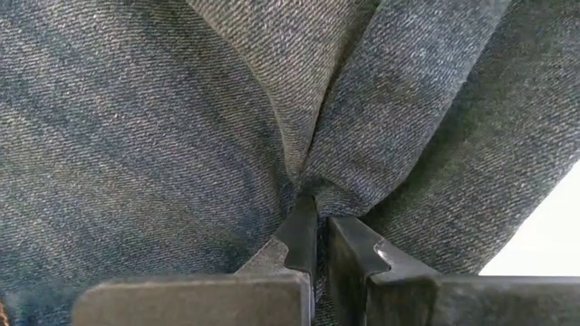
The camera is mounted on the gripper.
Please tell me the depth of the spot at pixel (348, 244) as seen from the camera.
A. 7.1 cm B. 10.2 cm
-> A
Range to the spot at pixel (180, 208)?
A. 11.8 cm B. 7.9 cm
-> A
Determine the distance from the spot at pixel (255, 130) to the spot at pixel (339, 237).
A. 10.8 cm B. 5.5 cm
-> B
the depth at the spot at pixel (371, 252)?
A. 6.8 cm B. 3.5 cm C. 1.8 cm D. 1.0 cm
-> A
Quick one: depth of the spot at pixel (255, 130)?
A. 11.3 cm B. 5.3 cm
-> A
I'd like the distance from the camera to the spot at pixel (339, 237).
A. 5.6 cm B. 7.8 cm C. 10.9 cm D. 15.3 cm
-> B
